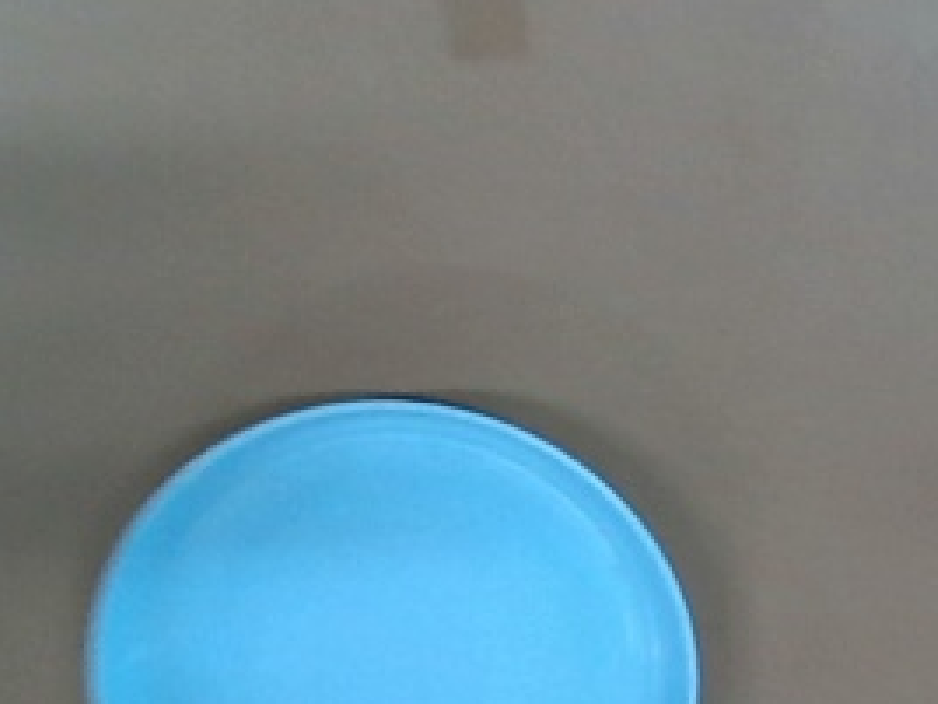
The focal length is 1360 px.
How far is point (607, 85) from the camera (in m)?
0.412
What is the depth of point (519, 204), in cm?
42.2
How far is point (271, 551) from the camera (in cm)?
44.8
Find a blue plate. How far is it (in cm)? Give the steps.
Position in the image: (397, 646)
Opposite edges: (89, 672), (694, 672)
Apparent size = 694 − 89 = 605 px
True size ≈ 19.7 cm
Depth = focal length × true size ÷ apparent size = 1360 × 19.7 ÷ 605 = 44.3 cm
